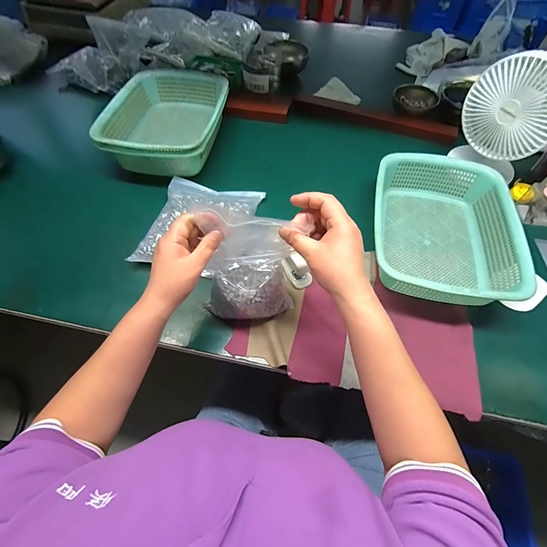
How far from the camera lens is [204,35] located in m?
0.848

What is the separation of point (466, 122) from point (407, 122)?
18.3 cm

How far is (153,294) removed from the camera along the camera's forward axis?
334 millimetres

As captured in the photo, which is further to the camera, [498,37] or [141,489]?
[498,37]

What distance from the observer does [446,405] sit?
0.406 metres

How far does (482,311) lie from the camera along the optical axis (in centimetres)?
48.4

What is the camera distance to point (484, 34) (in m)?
0.750

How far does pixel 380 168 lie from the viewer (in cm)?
54.3

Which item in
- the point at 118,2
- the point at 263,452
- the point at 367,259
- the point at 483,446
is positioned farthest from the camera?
the point at 483,446

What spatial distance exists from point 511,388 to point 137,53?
1081mm

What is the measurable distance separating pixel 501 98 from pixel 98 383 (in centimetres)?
75.7

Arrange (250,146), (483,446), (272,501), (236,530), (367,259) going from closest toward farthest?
1. (236,530)
2. (272,501)
3. (367,259)
4. (250,146)
5. (483,446)

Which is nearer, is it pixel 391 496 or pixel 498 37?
pixel 391 496

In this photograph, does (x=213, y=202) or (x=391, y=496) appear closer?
(x=391, y=496)

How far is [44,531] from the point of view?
19.1 cm

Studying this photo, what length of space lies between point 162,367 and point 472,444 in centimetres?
110.9

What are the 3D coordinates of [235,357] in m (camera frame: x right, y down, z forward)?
(-0.056, 0.122, 0.432)

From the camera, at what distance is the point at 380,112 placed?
2.462 feet

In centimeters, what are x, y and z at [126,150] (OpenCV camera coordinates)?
(-26.6, -22.3, 53.5)

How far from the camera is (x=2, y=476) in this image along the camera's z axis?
246 millimetres

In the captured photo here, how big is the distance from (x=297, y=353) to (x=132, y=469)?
24.4 centimetres

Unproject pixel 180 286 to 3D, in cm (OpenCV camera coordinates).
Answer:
(-10.5, 1.4, 33.3)

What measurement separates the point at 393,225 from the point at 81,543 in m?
0.570
